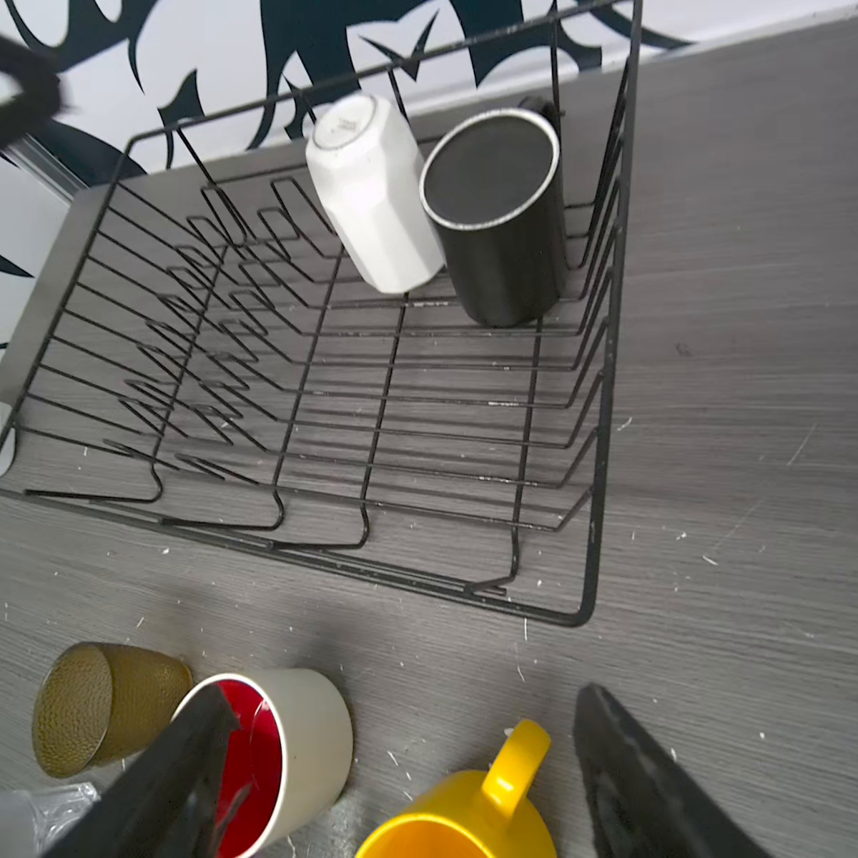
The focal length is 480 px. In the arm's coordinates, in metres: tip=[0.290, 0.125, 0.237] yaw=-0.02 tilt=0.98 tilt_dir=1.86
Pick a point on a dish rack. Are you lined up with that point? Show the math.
Dish rack: at (264, 409)
Spot straight below the gripper: (555, 685)
Offset right in the picture ≈ -0.225 m
Offset up in the picture ≈ 0.211 m
Picture right, in the arm's axes = (cos(yaw), sin(yaw)) = (cos(-0.02), sin(-0.02)) = (1.000, -0.020)
Picture up, in the arm's axes = (-sin(yaw), cos(yaw)) = (0.020, 1.000)
Move = offset right × picture right + offset up × picture up = -0.225 × (1.000, -0.020) + 0.211 × (0.020, 1.000) = (-0.221, 0.215) m
Target = tip + move = (0.290, 0.125) + (-0.221, 0.215) = (0.069, 0.340) m
Distance to move = √((-0.221)² + 0.215²) = 0.308 m
Lined up (within 0.02 m)? 0.308 ≥ 0.02, so no
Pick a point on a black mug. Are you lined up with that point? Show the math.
Black mug: at (493, 171)
Spot straight below the gripper: (555, 685)
Offset right in the picture ≈ 0.017 m (as if seen from straight overhead; perspective puts the point's pixel left of the landing spot)
Offset up in the picture ≈ 0.247 m
Picture right, in the arm's axes = (cos(yaw), sin(yaw)) = (cos(-0.02), sin(-0.02)) = (1.000, -0.020)
Picture up, in the arm's axes = (-sin(yaw), cos(yaw)) = (0.020, 1.000)
Move = offset right × picture right + offset up × picture up = 0.017 × (1.000, -0.020) + 0.247 × (0.020, 1.000) = (0.022, 0.247) m
Target = tip + move = (0.290, 0.125) + (0.022, 0.247) = (0.312, 0.372) m
Distance to move = √(0.022² + 0.247²) = 0.248 m
Lined up (within 0.02 m)? 0.248 ≥ 0.02, so no
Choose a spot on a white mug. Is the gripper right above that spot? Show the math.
White mug: at (365, 159)
Spot straight below the gripper: (555, 685)
Offset right in the picture ≈ -0.061 m
Offset up in the picture ≈ 0.284 m
Picture right, in the arm's axes = (cos(yaw), sin(yaw)) = (cos(-0.02), sin(-0.02)) = (1.000, -0.020)
Picture up, in the arm's axes = (-sin(yaw), cos(yaw)) = (0.020, 1.000)
Move = offset right × picture right + offset up × picture up = -0.061 × (1.000, -0.020) + 0.284 × (0.020, 1.000) = (-0.055, 0.285) m
Target = tip + move = (0.290, 0.125) + (-0.055, 0.285) = (0.235, 0.410) m
Distance to move = √((-0.055)² + 0.285²) = 0.290 m
Lined up (within 0.02 m)? 0.290 ≥ 0.02, so no
